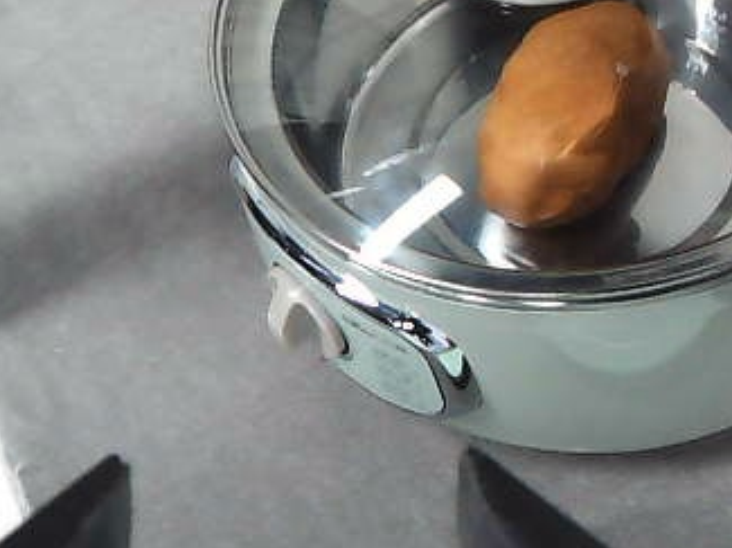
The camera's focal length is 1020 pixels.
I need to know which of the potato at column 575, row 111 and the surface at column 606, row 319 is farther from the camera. The potato at column 575, row 111
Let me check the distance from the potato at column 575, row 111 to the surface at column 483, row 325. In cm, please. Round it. 10 centimetres
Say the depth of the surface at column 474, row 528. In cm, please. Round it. 11 centimetres
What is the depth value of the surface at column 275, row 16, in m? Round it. 0.38 metres
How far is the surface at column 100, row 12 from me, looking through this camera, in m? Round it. 0.59 metres
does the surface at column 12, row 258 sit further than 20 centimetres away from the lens Yes
